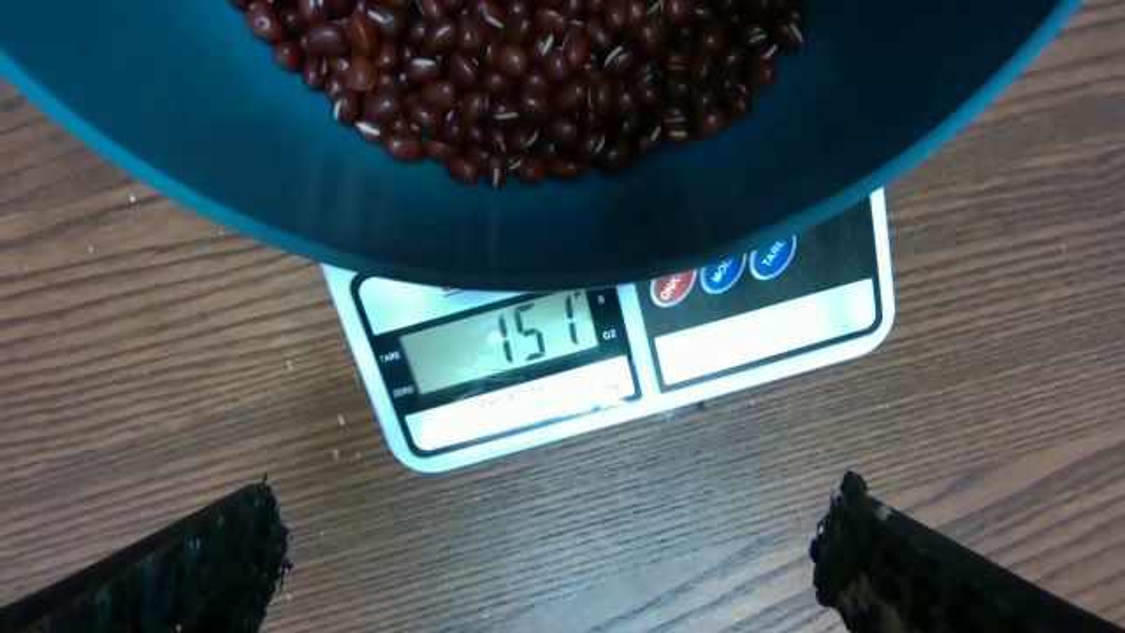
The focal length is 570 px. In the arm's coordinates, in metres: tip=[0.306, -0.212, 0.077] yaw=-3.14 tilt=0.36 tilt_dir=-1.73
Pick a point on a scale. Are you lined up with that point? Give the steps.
Scale: at (501, 371)
Spot straight below the gripper: (547, 411)
Gap right in the picture ≈ -0.013 m
Gap up in the picture ≈ 0.012 m
Picture right, in the arm's axes = (cos(yaw), sin(yaw)) = (cos(-3.14), sin(-3.14)) = (-1.000, -0.002)
Picture up, in the arm's axes = (-sin(yaw), cos(yaw)) = (0.002, -1.000)
Move = gap right * picture right + gap up * picture up = -0.013 * (-1.000, -0.002) + 0.012 * (0.002, -1.000) = (0.013, -0.012) m
Target = tip + move = (0.306, -0.212) + (0.013, -0.012) = (0.319, -0.224) m
Length of the move = sqrt(0.013^2 + (-0.012)^2) = 0.018 m
Lined up (within 0.02 m)? 0.018 < 0.02, so yes
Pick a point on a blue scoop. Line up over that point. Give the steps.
Blue scoop: at (150, 72)
Spot straight below the gripper: (547, 411)
Gap right in the picture ≈ -0.063 m
Gap up in the picture ≈ 0.071 m
Picture right, in the arm's axes = (cos(yaw), sin(yaw)) = (cos(-3.14), sin(-3.14)) = (-1.000, -0.002)
Picture up, in the arm's axes = (-sin(yaw), cos(yaw)) = (0.002, -1.000)
Move = gap right * picture right + gap up * picture up = -0.063 * (-1.000, -0.002) + 0.071 * (0.002, -1.000) = (0.063, -0.071) m
Target = tip + move = (0.306, -0.212) + (0.063, -0.071) = (0.369, -0.283) m
Length of the move = sqrt(0.063^2 + (-0.071)^2) = 0.095 m
Lined up before the move (within 0.02 m)? 0.095 >= 0.02, so no
